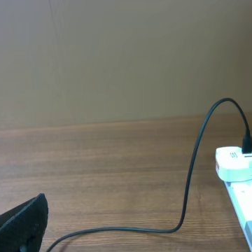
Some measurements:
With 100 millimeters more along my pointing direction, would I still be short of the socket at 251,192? yes
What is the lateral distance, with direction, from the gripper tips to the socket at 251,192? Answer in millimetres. right: 131 millimeters
